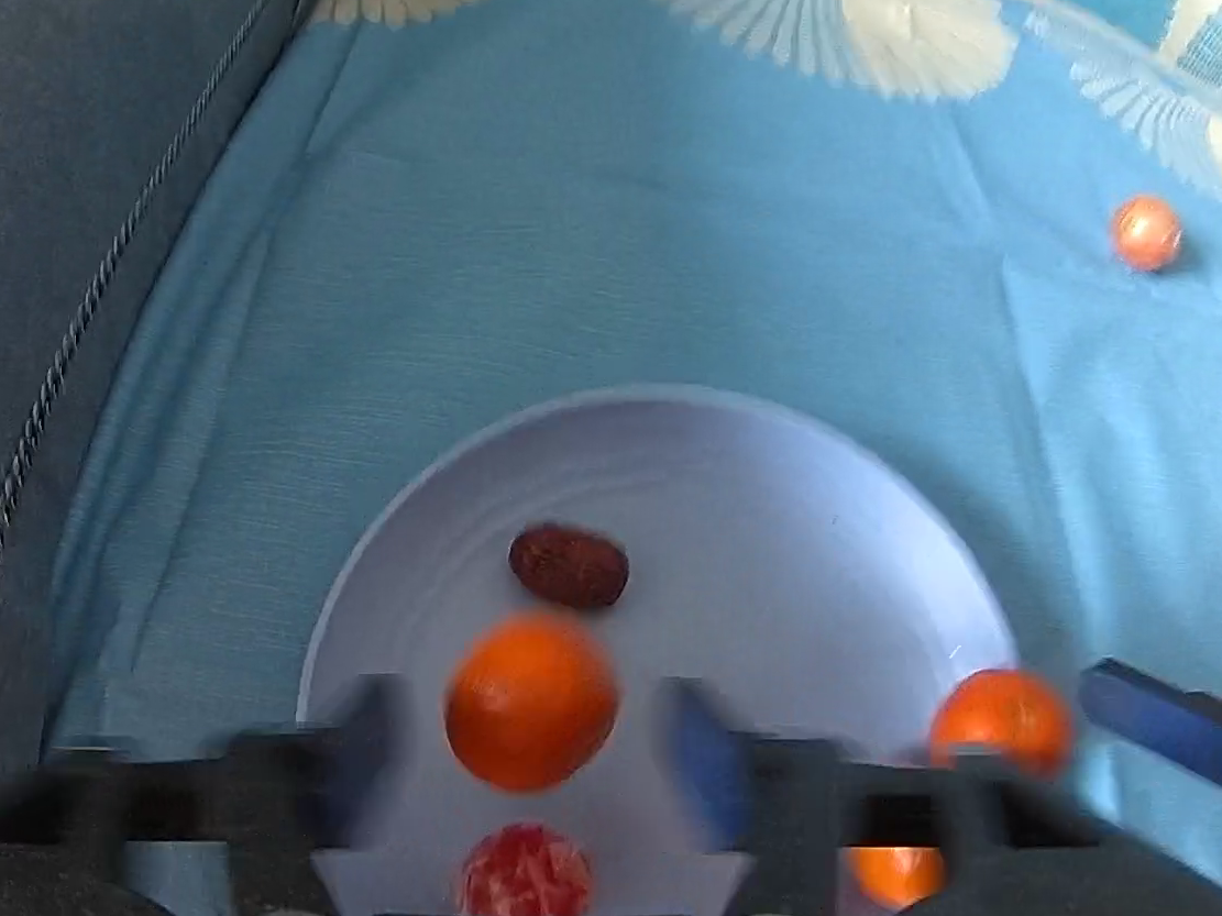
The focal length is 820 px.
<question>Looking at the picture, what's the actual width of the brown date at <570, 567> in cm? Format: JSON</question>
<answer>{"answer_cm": 2.1}</answer>
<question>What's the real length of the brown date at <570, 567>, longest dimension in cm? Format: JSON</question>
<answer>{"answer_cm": 3.4}</answer>
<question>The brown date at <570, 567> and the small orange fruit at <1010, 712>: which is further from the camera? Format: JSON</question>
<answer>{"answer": "brown date"}</answer>
